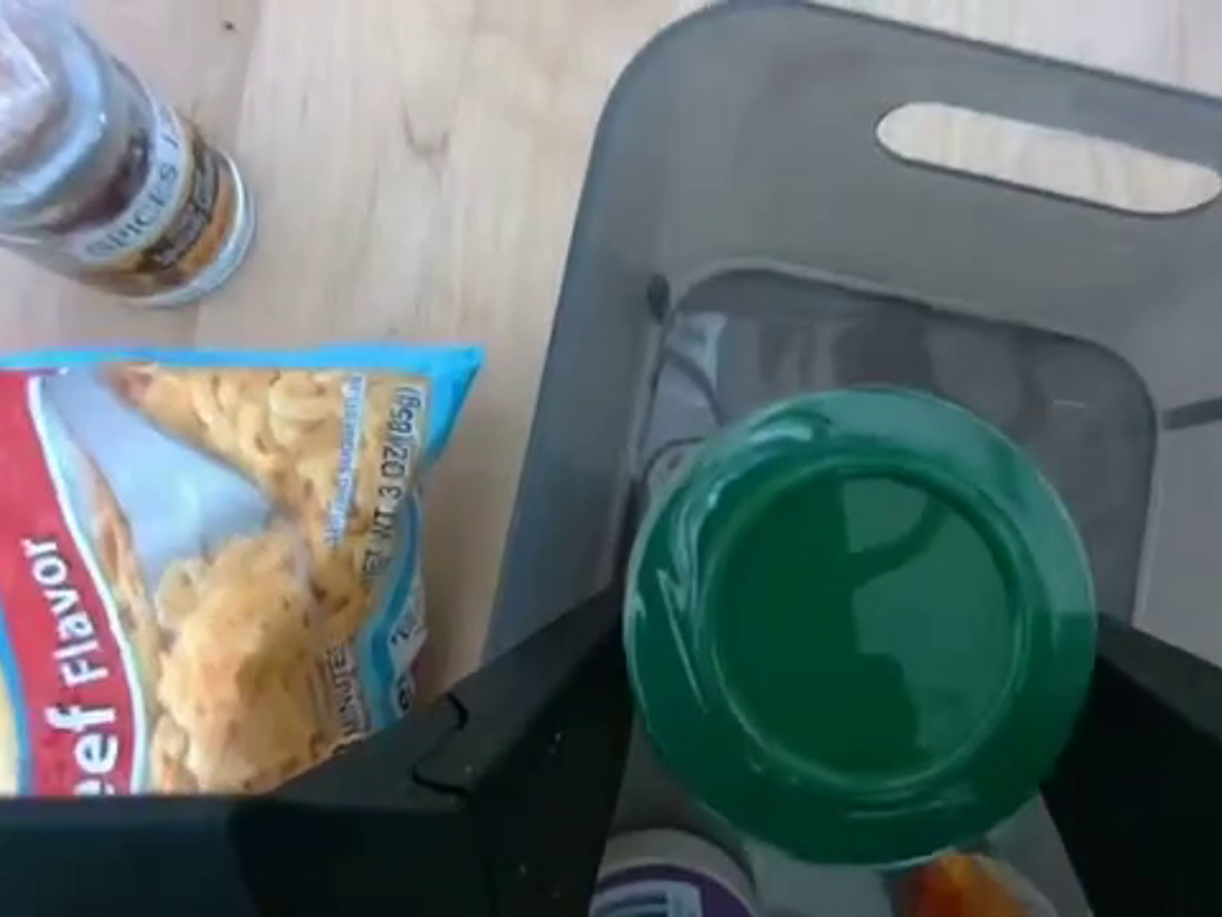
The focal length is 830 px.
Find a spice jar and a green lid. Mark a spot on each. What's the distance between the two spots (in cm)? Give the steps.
Spice jar: at (90, 166), depth ≈ 13.6 cm
Green lid: at (861, 625), depth ≈ 7.5 cm
Offset across the image ≈ 13.6 cm
Depth offset = 13.6 − 7.5 = 6.1 cm
Distance = √(offset across the image² + depth offset²) = √(13.6² + 6.1²) = 14.9 cm
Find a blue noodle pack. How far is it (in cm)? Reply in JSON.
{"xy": [169, 587], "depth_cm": 12.6}
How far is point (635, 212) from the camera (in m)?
0.131
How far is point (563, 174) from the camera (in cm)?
19.0
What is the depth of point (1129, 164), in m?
0.202
